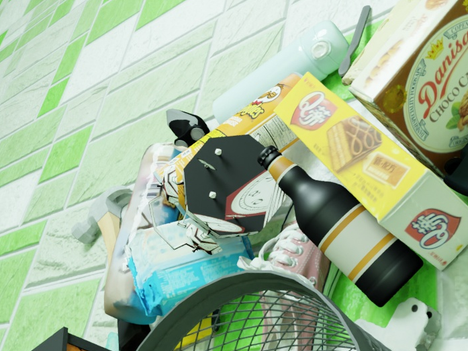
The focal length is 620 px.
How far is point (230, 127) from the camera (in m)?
0.722
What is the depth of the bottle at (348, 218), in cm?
58.5
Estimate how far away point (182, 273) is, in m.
0.677
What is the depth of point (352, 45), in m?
0.785
